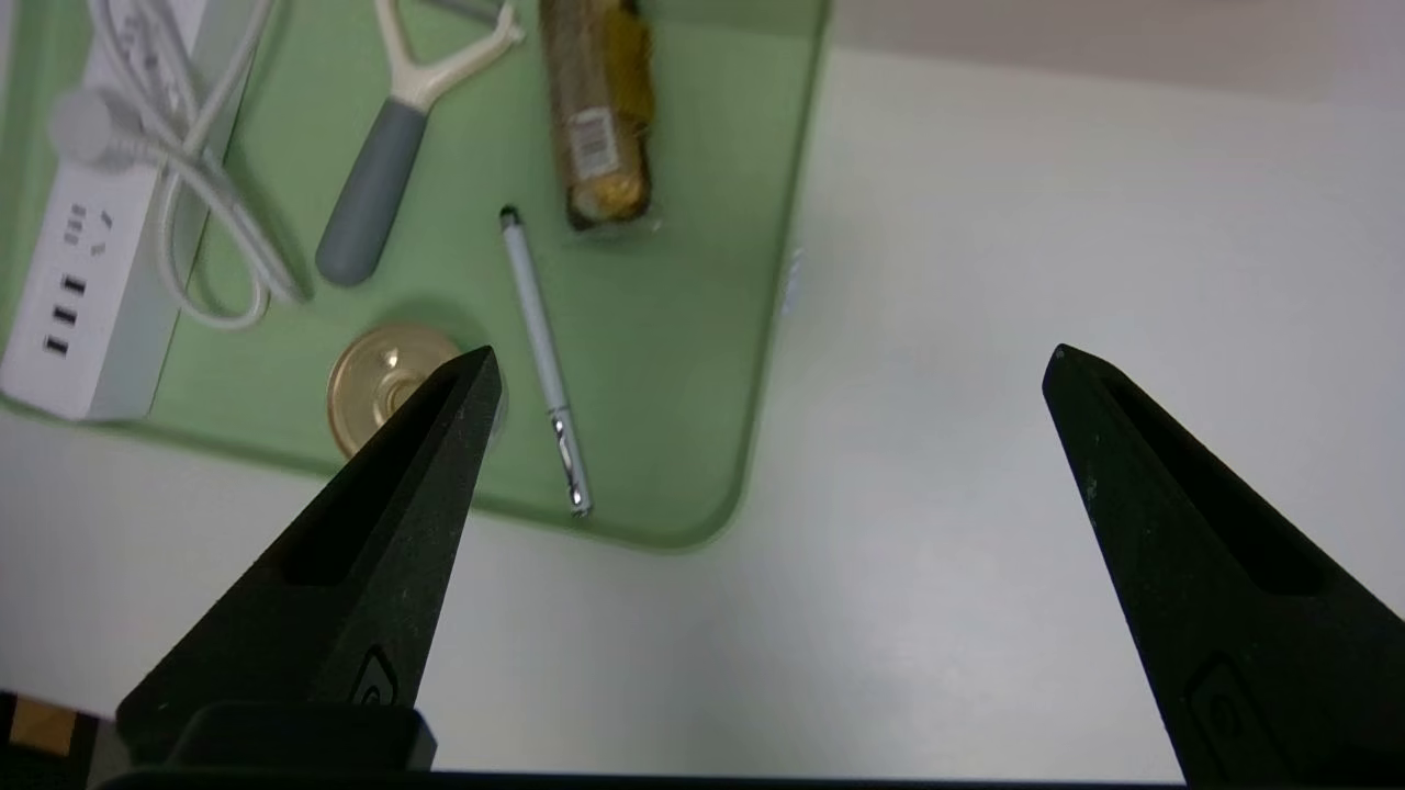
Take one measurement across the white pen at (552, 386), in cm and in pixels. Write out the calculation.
Real size ≈ 14.0 cm
Edges: (507, 206), (584, 515)
Size in pixels = √((584 - 507)² + (515 - 206)²) = 318 px
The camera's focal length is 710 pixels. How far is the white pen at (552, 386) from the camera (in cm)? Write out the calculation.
Distance = focal length · real size / size in pixels = 710 · 14.0 / 318 = 31.3 cm
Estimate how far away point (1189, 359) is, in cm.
28.6
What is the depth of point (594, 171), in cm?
28.0
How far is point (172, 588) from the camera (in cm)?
34.4
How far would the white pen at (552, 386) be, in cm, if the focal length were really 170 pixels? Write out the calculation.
Distance = focal length · real size / size in pixels = 170 · 14.0 / 318 = 7.5 cm
